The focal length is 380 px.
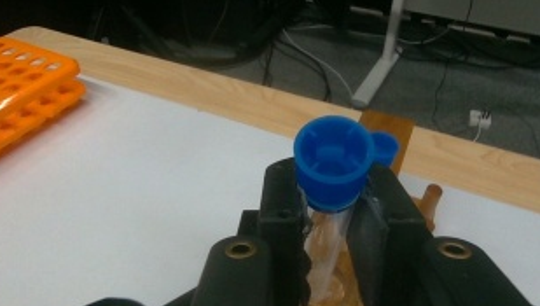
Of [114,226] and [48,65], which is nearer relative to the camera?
[114,226]

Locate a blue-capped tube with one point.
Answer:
(329, 172)

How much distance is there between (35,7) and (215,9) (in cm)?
61.5

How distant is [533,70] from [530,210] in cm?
168.0

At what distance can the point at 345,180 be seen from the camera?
0.075 metres

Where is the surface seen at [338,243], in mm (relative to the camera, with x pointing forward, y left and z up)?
(92, -17, -22)

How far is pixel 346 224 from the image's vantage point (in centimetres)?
9.1

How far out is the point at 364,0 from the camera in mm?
2008

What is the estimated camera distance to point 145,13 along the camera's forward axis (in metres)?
1.542

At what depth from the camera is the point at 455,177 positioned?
1.156 feet

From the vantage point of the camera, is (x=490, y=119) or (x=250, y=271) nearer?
(x=250, y=271)

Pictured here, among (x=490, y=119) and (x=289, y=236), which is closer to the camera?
(x=289, y=236)

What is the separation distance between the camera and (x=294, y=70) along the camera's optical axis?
170.0 centimetres

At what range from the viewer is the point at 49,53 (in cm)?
40.8

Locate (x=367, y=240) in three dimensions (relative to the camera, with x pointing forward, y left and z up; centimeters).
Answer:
(8.0, -2.1, -1.9)

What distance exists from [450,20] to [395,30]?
1.655 feet

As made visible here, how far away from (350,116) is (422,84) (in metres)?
1.286

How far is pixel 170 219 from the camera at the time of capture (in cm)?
30.3
